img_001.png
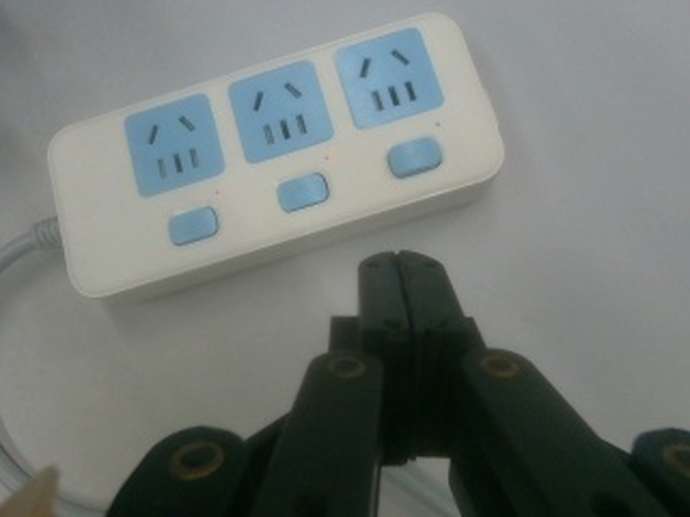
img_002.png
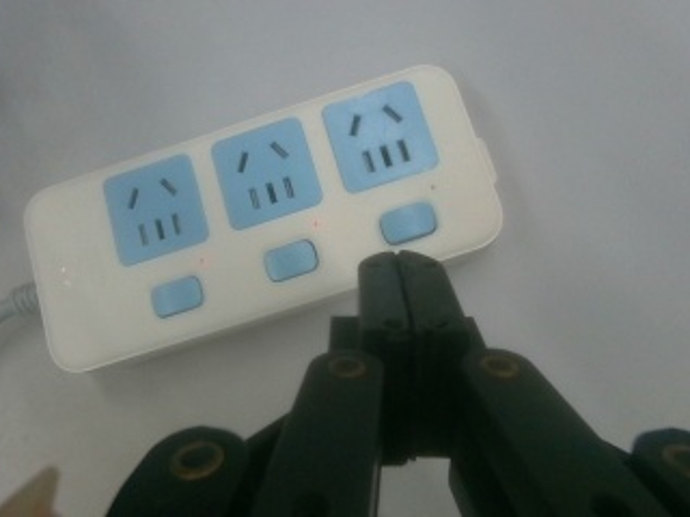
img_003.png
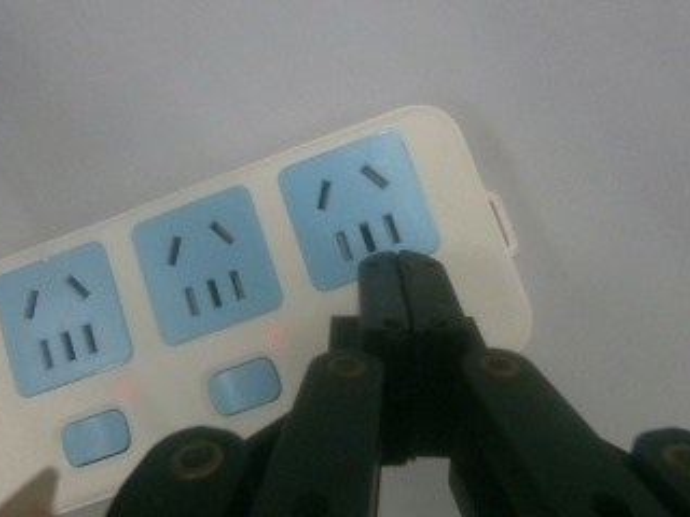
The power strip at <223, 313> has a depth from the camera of 4.8in.
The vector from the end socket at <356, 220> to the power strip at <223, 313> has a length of 1.6in.
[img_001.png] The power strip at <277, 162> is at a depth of 6.8in.
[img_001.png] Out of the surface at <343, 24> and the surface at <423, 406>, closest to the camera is the surface at <423, 406>.
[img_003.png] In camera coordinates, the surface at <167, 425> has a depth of 4.7in.
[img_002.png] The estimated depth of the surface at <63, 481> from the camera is 7.4in.
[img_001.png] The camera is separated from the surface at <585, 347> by 7.1in.
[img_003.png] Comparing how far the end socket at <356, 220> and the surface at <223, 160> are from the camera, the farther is the surface at <223, 160>.
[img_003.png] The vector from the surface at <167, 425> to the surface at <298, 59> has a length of 4.7in.
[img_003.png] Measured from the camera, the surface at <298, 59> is 6.2in away.
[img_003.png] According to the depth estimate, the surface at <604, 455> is 2.1in from the camera.
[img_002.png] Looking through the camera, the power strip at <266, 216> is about 6.5in away.
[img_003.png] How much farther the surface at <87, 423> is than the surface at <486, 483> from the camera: 2.3in.
